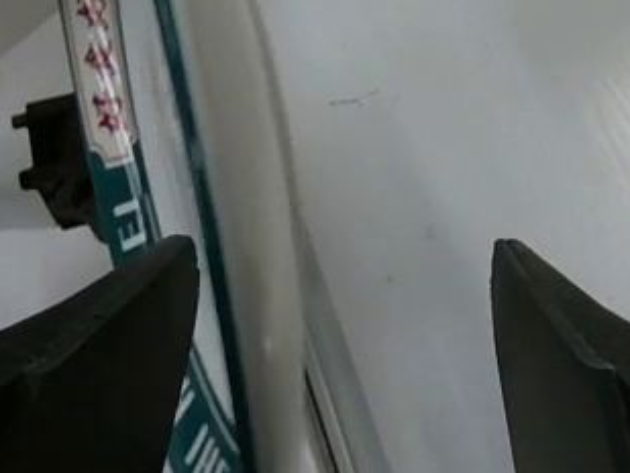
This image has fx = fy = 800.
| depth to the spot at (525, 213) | 48.5cm |
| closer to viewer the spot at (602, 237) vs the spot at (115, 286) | The spot at (115, 286) |
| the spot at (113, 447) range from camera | 10.6cm |
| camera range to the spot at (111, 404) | 10.4cm |
